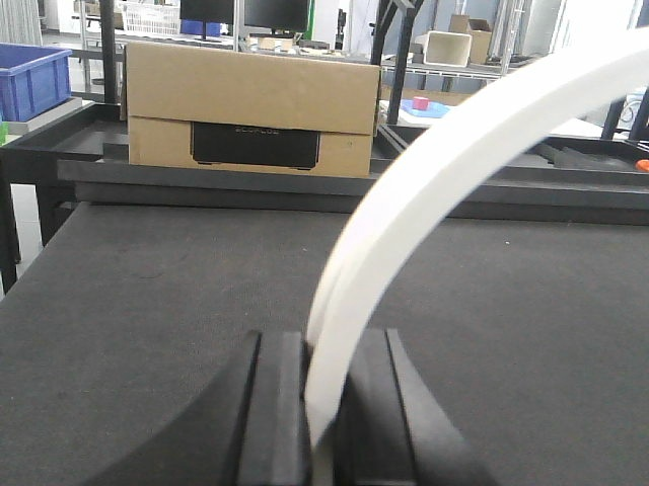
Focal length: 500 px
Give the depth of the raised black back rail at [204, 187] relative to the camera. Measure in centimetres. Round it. About 93 cm
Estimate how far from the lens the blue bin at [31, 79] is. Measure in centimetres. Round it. About 141 cm
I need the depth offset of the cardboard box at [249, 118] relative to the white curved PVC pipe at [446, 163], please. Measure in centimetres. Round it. About 83 cm
